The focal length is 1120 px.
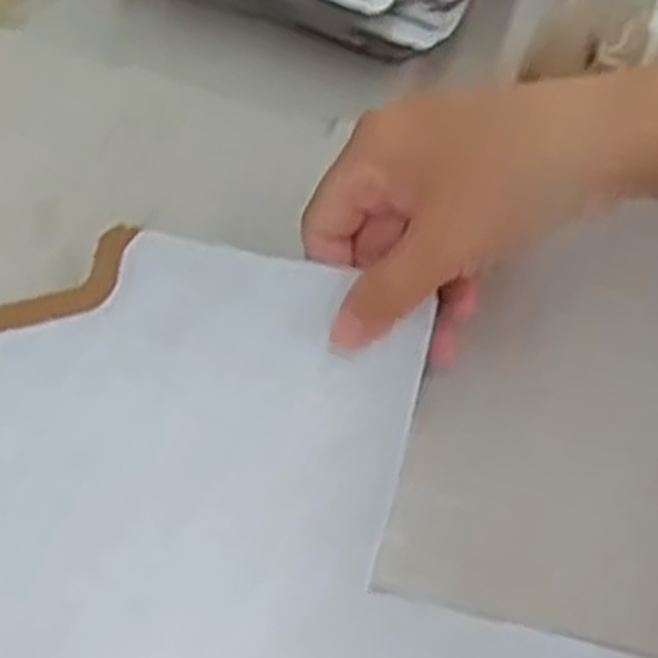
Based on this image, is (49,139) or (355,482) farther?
(49,139)

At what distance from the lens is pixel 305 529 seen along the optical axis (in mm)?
378

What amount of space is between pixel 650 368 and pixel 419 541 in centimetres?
10.8

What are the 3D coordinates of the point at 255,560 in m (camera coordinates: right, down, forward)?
(-0.025, 0.078, 0.374)

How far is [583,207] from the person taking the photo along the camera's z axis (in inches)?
14.50

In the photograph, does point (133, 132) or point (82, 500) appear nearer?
point (82, 500)

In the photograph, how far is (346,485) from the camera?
1.258ft

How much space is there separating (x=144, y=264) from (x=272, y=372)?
0.062 m

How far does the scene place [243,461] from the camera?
38.7cm

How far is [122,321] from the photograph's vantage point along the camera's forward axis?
0.403 metres

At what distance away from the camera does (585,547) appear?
0.379 meters

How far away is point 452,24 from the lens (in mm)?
460

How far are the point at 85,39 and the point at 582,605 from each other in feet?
1.013

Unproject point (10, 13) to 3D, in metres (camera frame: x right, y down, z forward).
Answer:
(-0.140, -0.138, 0.483)

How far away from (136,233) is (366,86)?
0.125m

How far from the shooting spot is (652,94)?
0.334 meters

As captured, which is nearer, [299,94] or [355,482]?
[355,482]

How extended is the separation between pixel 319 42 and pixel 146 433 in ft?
0.629

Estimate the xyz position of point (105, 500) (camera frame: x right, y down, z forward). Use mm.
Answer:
(-77, 59, 380)

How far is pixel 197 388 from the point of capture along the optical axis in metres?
0.395

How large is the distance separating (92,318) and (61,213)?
0.210 feet
